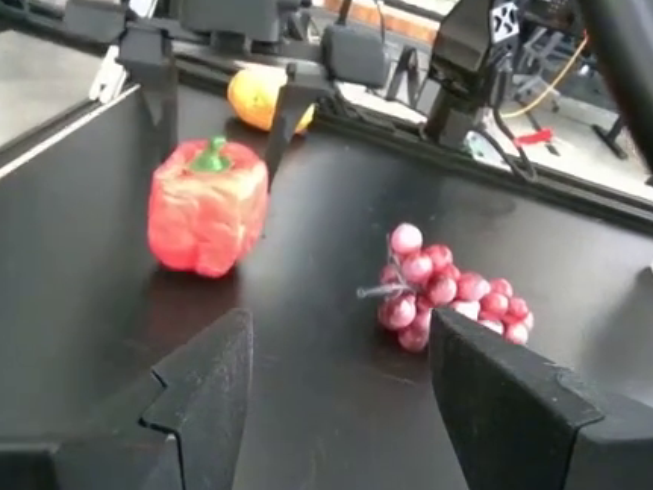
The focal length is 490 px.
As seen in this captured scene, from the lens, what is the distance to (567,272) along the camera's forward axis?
470 mm

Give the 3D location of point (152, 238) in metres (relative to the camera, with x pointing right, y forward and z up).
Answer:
(-0.105, 0.290, 0.004)

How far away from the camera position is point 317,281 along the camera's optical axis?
352 millimetres

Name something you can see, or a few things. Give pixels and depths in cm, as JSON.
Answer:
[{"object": "grapes", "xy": [444, 290], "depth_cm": 30.0}]

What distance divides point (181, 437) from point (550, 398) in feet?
0.16

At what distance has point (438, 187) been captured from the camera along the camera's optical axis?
21.36 inches

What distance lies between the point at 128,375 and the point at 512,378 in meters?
0.22

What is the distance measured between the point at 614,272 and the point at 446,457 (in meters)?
0.33

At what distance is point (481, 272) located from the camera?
427 millimetres

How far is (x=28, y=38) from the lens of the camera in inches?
22.19

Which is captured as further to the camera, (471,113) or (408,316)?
(471,113)

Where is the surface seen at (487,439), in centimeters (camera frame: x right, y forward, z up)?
(2.6, 8.0, -3.1)

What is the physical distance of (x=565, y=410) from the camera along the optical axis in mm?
63

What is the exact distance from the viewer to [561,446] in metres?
0.06

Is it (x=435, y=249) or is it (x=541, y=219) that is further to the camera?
(x=541, y=219)

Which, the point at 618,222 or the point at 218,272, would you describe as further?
the point at 618,222

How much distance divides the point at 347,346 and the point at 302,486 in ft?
0.32

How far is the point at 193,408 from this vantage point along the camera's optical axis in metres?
0.06
